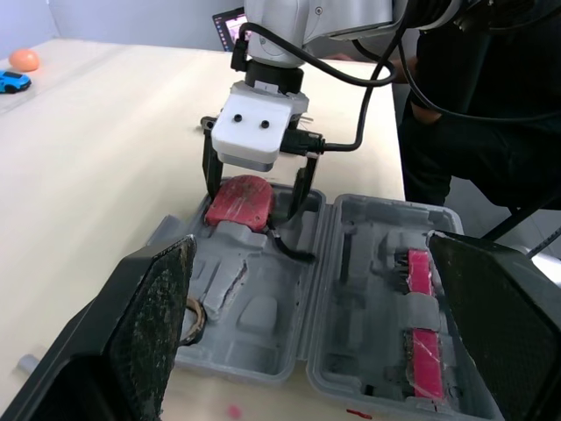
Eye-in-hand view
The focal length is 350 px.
[request] How far from the camera would you say pixel x=75, y=246 is?
[reply] Approximately 0.303m.
[request] With the tool case at pixel x=368, y=263 as zero, what's the depth of pixel x=530, y=204?
[reply] 0.592m more distance.
[request] how far pixel x=227, y=14 from the tool case at pixel x=368, y=263
[reply] It's about 0.844m.
[request] What is the depth value of pixel x=30, y=62?
[reply] Estimated at 0.623m.
[request] Does the camera see pixel x=227, y=14 from a shorter distance than pixel x=456, y=262? Write 1 for yes and 0 for no.
[reply] 0
[request] what depth is pixel x=392, y=269 at
[reply] The camera is 0.279m from pixel x=392, y=269.
